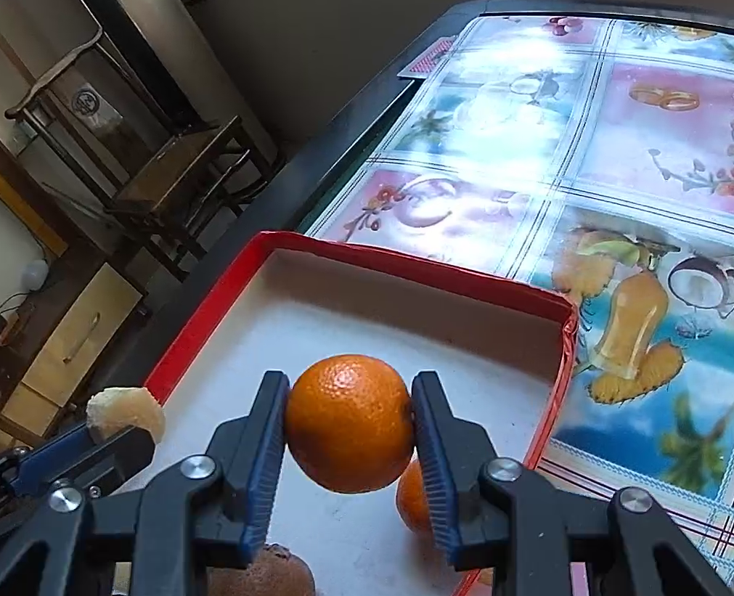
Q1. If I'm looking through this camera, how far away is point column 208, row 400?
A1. 24.1 centimetres.

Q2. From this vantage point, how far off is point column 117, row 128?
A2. 125.2 centimetres.

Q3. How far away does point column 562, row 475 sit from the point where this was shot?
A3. 15.2 centimetres.

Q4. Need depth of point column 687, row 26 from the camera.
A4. 24.8 centimetres.

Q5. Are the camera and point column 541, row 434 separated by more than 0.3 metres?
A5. Nope.

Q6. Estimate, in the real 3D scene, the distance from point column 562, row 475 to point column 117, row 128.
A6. 156.2 centimetres.

